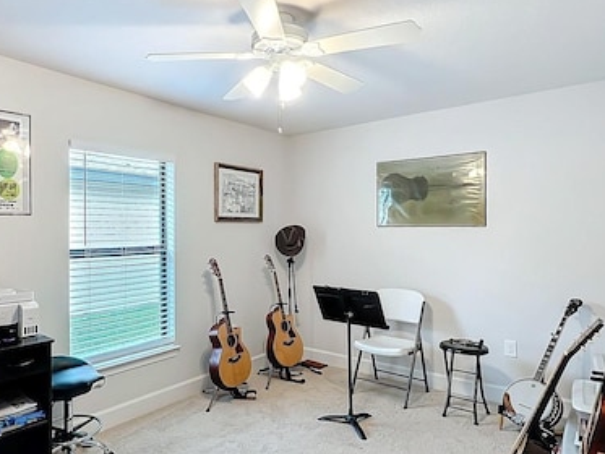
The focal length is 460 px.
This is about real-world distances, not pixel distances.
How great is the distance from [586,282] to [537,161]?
3.12ft

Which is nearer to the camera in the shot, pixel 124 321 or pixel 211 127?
pixel 124 321

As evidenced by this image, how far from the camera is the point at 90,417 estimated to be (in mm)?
2983

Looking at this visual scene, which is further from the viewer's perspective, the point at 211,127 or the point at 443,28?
the point at 211,127

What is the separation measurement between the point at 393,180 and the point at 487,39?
6.17 ft

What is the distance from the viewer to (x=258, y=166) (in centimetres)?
465

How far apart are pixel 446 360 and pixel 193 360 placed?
210cm

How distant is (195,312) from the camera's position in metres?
3.88

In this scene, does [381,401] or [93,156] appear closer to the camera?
[93,156]

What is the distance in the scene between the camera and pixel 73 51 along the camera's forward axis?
2.48m

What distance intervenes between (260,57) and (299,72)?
0.75ft

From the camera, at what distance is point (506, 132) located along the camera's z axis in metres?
3.94

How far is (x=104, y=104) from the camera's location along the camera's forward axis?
3120 millimetres

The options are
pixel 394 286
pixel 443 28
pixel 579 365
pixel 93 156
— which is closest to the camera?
pixel 443 28

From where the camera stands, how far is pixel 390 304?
4.35 metres

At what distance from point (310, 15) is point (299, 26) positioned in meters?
0.08

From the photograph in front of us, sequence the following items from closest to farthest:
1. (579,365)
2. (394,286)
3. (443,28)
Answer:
(443,28)
(579,365)
(394,286)

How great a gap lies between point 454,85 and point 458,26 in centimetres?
107

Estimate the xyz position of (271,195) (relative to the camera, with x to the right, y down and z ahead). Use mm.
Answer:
(-352, -334, 4857)

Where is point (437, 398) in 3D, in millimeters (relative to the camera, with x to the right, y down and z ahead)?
(1077, 1413, 4043)

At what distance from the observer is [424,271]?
170 inches

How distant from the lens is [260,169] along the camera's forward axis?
4667 mm

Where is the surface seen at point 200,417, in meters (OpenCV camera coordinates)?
(-0.78, 1.42, 3.39)
